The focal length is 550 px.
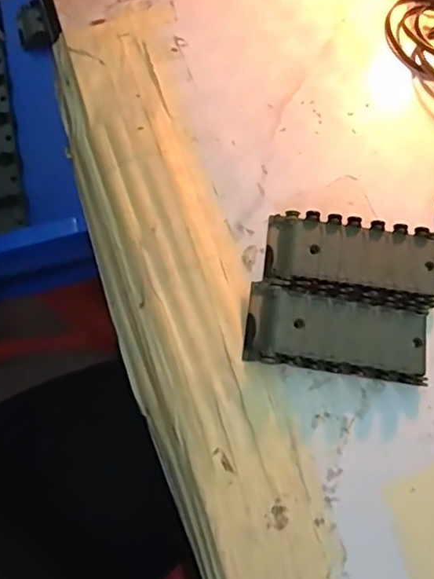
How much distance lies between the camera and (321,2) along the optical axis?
0.36 m

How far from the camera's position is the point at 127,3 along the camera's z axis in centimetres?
35.2

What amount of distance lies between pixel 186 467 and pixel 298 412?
0.07 metres

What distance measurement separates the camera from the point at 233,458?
29.5 cm

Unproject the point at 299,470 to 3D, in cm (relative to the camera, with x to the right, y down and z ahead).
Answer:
(4.3, 9.2, 29.7)

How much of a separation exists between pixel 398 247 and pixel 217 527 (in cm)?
17.5

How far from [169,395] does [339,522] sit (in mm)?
106

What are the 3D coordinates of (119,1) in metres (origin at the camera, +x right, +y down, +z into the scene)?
(-0.065, -0.194, 0.351)

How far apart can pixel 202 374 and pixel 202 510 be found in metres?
0.07

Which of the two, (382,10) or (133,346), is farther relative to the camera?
(382,10)

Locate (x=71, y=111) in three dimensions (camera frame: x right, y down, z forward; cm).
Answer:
(-9.3, -11.4, 34.1)

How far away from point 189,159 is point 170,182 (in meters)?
0.02

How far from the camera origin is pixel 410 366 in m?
0.30

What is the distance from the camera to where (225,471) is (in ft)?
0.96

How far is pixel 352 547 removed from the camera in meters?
0.29

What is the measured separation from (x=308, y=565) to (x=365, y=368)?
0.10m

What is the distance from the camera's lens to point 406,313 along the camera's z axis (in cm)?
30.4

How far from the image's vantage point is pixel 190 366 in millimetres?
297

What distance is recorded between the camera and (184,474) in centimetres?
29.7

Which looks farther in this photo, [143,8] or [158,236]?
[143,8]
